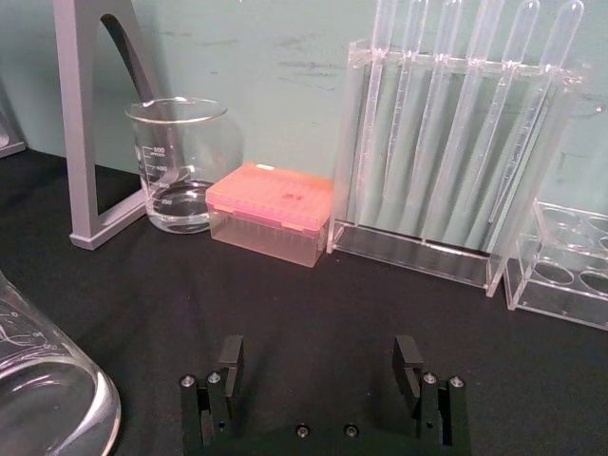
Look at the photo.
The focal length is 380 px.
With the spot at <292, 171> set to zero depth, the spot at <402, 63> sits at -4 inches.
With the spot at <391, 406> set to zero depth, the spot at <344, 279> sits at 4 inches.
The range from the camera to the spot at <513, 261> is 13 inches.
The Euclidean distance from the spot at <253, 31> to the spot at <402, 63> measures 6 inches.
